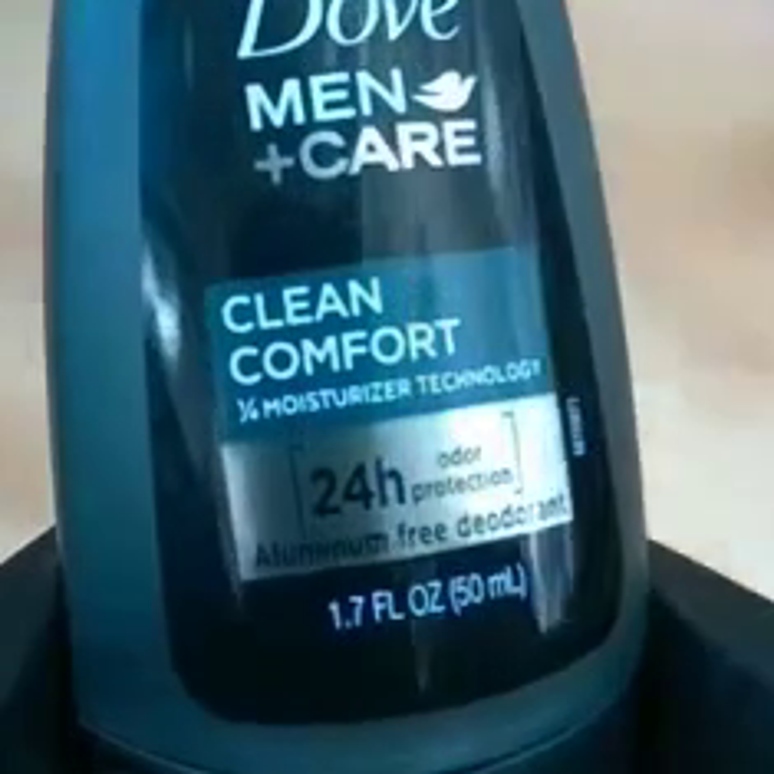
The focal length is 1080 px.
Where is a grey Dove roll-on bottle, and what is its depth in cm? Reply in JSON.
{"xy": [347, 433], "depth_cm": 7.1}
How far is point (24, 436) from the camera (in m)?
0.225
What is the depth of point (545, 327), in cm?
7.6
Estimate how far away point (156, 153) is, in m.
0.074
